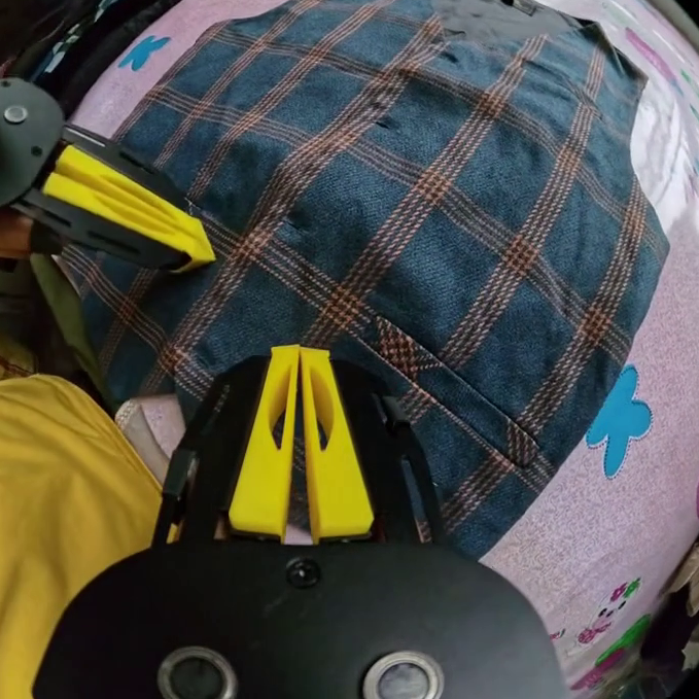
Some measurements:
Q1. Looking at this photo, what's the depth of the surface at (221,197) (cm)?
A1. 17.9 cm

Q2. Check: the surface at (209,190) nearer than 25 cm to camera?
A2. yes

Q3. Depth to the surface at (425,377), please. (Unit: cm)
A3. 16.9 cm

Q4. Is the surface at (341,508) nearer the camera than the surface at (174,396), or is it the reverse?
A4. the surface at (341,508)

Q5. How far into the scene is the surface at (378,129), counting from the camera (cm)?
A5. 17.1 cm

